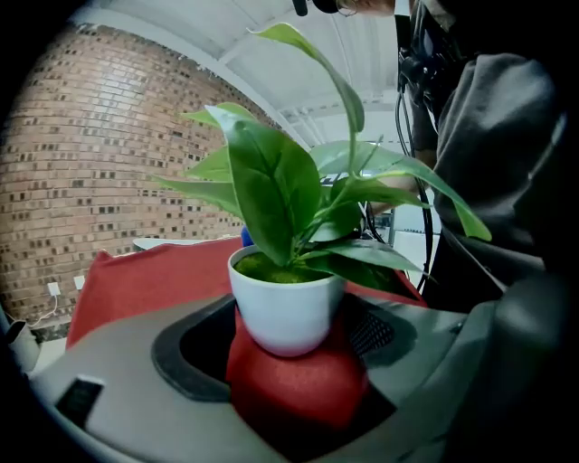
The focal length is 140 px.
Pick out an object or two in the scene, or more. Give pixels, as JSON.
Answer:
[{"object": "white flower pot", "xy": [284, 312]}, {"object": "leafy green plant", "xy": [280, 190]}]

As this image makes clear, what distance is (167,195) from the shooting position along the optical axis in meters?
0.985

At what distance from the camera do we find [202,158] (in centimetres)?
123.1
